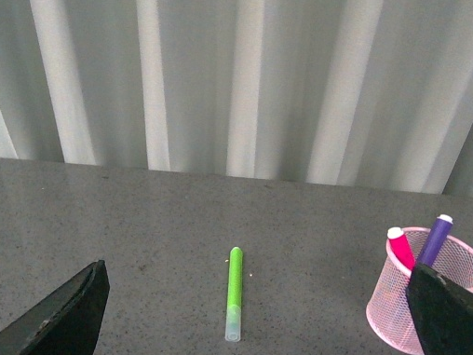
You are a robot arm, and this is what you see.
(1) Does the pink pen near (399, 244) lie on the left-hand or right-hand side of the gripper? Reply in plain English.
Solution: With respect to the fingers, the pink pen near (399, 244) is located on the right.
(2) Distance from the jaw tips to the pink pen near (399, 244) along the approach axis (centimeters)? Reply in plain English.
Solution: Projected onto the approach axis, the distance from the fingertips to the pink pen near (399, 244) comes to 21.6 cm.
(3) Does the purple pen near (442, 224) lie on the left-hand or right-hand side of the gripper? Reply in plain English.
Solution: To reach the purple pen near (442, 224), the hand has to go right.
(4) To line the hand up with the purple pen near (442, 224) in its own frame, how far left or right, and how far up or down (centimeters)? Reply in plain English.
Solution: Aligning the claw with the purple pen near (442, 224) in the gripper's own frame takes 19.3 cm right and 11.8 cm down.
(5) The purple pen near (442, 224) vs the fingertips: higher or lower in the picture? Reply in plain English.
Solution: In the picture, the purple pen near (442, 224) appears higher than the fingertips.
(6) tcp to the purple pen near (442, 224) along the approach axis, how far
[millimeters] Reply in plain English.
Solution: The along-axis distance from the fingertips to the purple pen near (442, 224) works out to 201 mm.
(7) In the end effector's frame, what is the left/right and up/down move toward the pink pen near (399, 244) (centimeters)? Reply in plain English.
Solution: The in-plane displacement from the gripper axis to the pink pen near (399, 244) amounts to 16.8 cm right and 15.2 cm down.
